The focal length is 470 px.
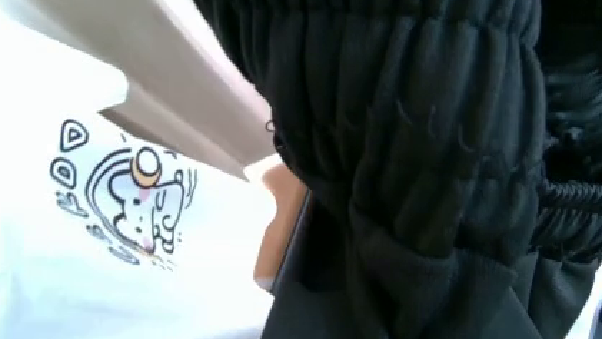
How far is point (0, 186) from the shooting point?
0.376m

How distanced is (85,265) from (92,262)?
1.4cm

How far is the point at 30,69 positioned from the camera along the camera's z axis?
1.733 feet

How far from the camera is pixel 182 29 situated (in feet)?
2.626

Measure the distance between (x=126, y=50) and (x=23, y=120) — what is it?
393mm

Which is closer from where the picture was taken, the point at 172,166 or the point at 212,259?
the point at 172,166

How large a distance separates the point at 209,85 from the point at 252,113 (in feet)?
0.569

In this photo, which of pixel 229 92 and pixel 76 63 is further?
pixel 229 92

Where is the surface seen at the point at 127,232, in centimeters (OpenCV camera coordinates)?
(-20.2, 7.4, 56.8)

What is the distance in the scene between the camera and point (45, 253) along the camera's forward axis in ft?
1.197

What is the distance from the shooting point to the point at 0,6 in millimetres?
627

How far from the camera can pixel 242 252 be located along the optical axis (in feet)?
2.960

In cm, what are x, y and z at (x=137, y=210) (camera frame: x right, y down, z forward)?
(-20.1, 5.2, 60.2)

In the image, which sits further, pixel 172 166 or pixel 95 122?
pixel 172 166

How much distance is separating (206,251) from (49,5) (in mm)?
419

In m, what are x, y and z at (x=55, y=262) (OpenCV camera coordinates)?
(-0.185, 0.071, 0.370)

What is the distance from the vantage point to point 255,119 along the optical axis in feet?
3.772

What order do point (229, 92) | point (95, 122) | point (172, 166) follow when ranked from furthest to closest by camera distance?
point (229, 92)
point (172, 166)
point (95, 122)

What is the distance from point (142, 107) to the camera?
0.859 m

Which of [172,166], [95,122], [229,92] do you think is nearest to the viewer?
[95,122]

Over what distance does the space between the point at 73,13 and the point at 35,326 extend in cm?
54.4

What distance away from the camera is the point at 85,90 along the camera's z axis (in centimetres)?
60.6

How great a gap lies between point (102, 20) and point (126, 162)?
0.287 meters
